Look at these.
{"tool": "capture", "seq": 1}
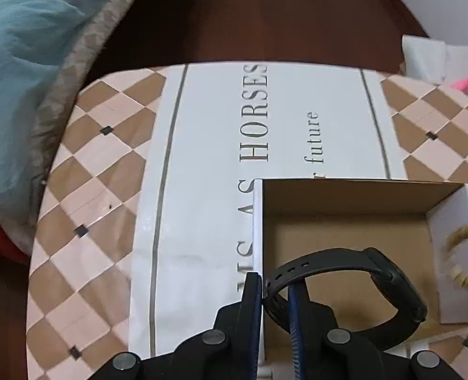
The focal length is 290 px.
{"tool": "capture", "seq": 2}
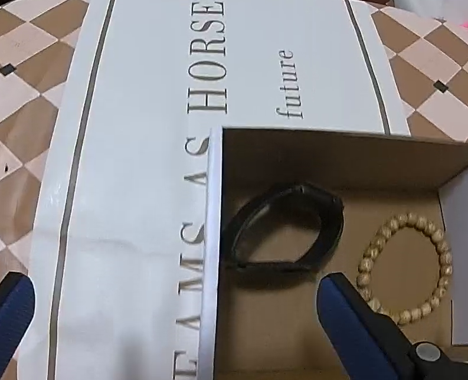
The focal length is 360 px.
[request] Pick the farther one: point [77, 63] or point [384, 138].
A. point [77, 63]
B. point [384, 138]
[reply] A
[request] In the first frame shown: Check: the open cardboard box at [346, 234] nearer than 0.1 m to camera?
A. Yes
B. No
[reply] B
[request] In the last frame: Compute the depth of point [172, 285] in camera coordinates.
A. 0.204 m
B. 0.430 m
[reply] A
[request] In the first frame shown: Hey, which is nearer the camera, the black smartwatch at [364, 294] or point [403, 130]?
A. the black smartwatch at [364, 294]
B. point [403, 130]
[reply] A
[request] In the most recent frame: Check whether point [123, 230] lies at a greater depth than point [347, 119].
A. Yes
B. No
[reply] B
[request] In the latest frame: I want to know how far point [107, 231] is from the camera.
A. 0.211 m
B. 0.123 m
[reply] A
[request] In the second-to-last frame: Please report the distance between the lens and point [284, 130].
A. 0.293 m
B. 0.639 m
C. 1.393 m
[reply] A
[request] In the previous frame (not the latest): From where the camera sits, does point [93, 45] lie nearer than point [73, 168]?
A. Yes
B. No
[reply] B
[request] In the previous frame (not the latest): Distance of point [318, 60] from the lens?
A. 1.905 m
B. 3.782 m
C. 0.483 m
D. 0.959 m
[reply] D
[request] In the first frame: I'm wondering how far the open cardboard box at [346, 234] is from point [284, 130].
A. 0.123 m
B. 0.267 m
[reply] A
